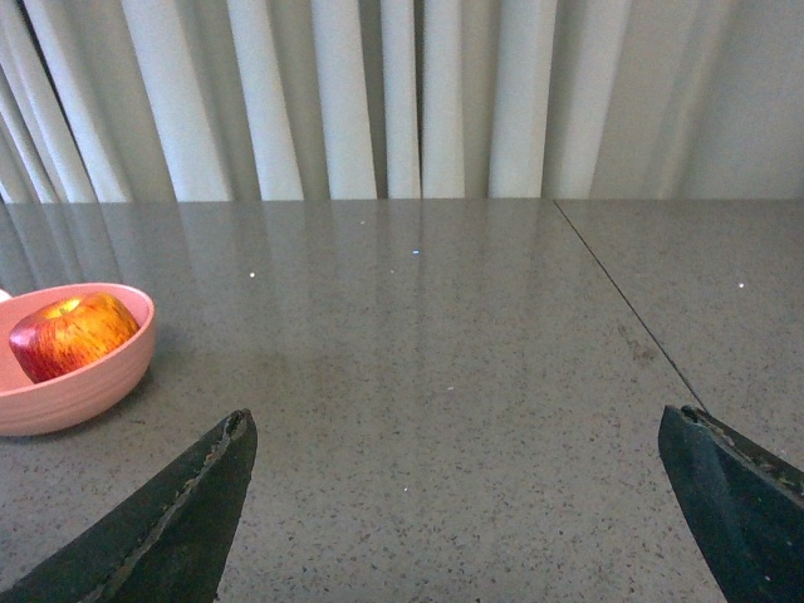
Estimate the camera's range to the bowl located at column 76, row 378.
~28.5 centimetres
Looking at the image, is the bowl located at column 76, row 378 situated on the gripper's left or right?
left
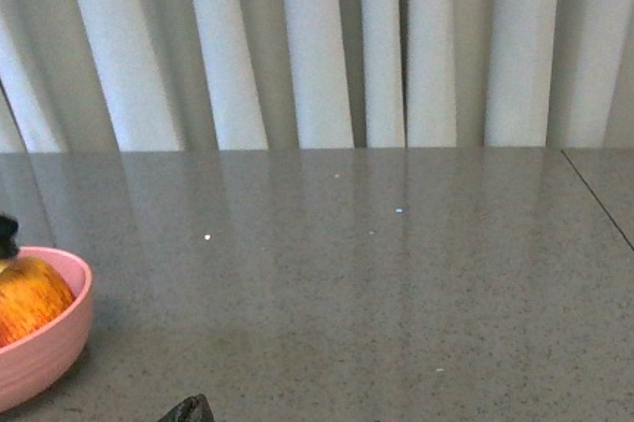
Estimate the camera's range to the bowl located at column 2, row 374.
~28.9 centimetres
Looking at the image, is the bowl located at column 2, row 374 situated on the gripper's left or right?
left
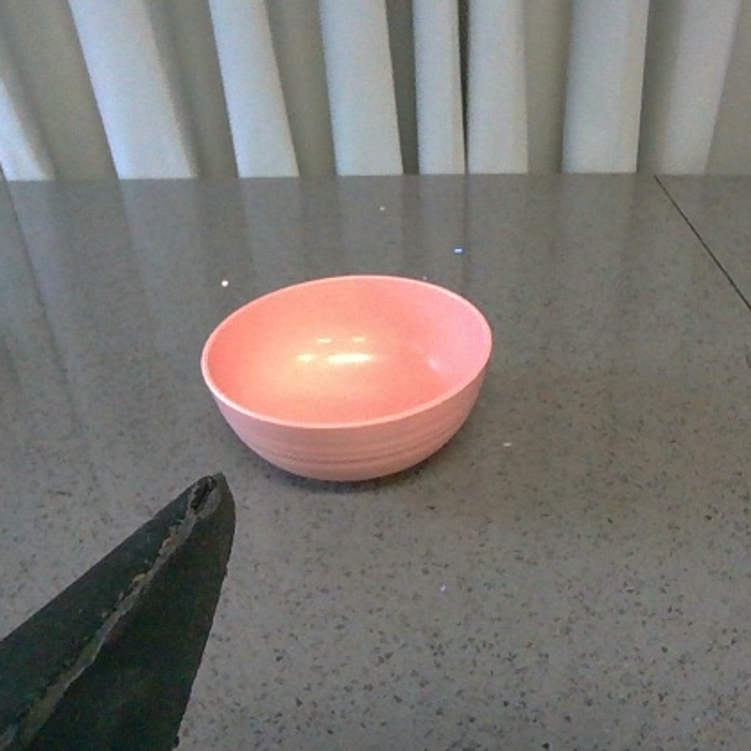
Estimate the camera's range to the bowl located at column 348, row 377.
~38.8 centimetres
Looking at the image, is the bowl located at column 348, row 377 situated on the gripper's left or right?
left
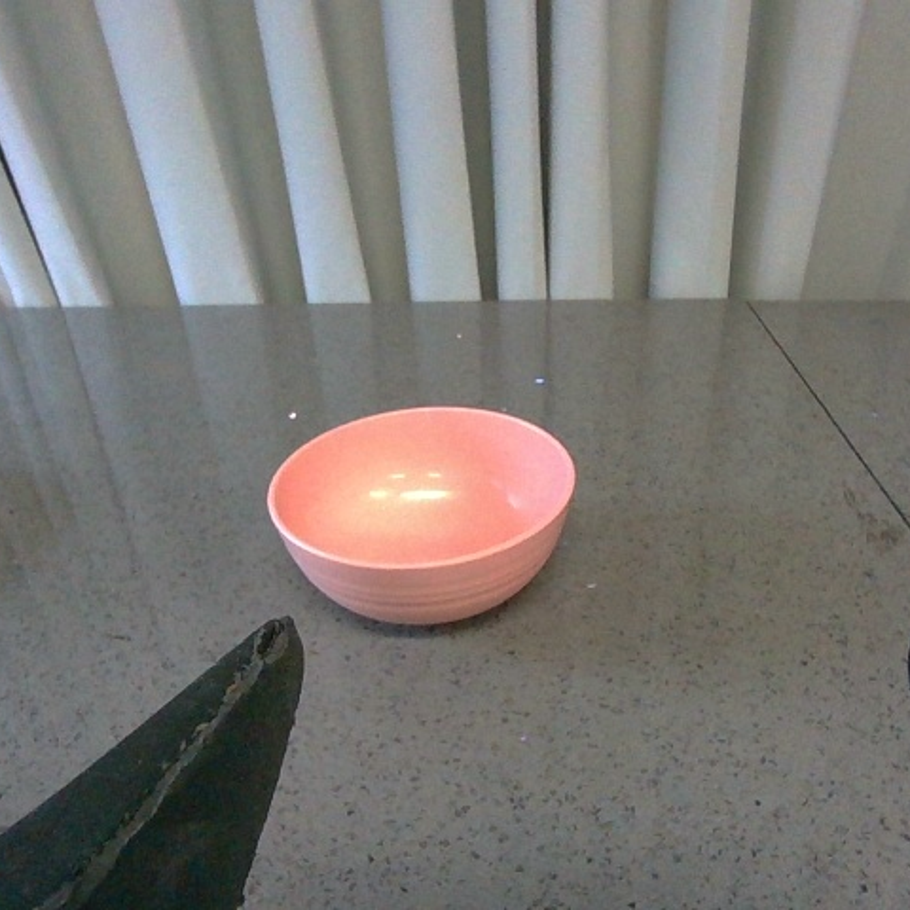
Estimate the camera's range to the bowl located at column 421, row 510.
~38.9 centimetres
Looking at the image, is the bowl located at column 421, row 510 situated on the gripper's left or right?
left
